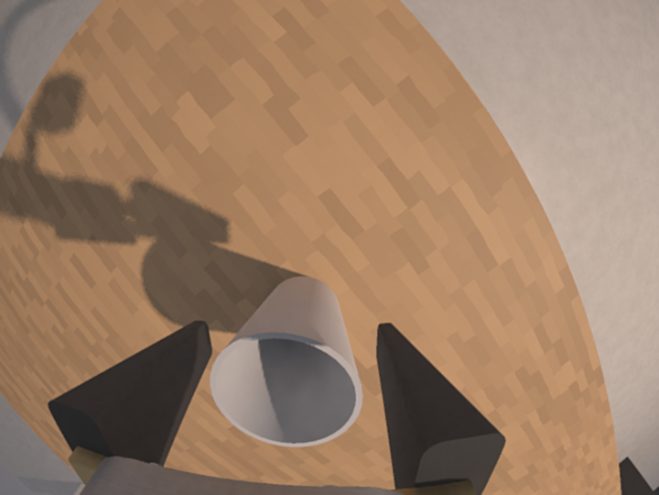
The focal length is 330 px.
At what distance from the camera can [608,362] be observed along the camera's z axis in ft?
3.50

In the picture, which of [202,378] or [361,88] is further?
[202,378]

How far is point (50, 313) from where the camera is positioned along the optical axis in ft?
0.81

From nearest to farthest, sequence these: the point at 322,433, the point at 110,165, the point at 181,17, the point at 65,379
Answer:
the point at 322,433
the point at 181,17
the point at 110,165
the point at 65,379

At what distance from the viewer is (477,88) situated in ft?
2.68

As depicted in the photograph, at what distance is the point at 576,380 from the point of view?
0.25 meters

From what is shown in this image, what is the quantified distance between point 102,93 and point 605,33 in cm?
144.3

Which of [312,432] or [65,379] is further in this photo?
[65,379]

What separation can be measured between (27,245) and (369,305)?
330mm

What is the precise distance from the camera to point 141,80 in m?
0.19

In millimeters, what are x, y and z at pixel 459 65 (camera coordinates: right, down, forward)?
(373, -523, 801)

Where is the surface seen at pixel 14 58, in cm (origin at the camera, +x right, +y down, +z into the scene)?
(-134.4, -80.6, 77.2)

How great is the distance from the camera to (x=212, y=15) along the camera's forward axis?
17.9cm

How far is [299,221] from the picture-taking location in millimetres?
217

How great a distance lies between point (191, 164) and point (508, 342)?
0.919 feet

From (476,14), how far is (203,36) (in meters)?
0.95

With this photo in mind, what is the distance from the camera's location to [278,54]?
0.19 m
